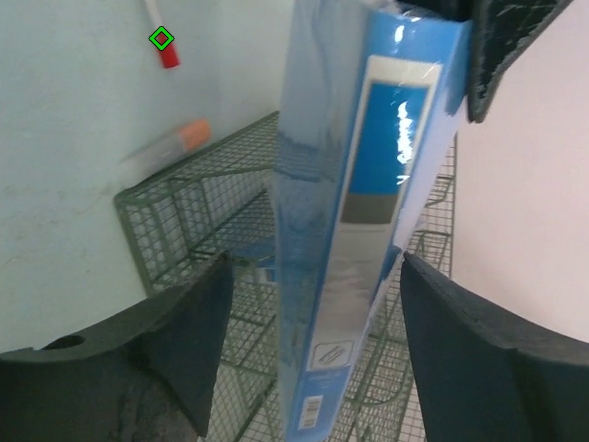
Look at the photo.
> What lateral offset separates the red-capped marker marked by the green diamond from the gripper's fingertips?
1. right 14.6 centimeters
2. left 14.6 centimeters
2
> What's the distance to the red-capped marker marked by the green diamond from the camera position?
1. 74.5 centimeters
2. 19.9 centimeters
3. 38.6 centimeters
3
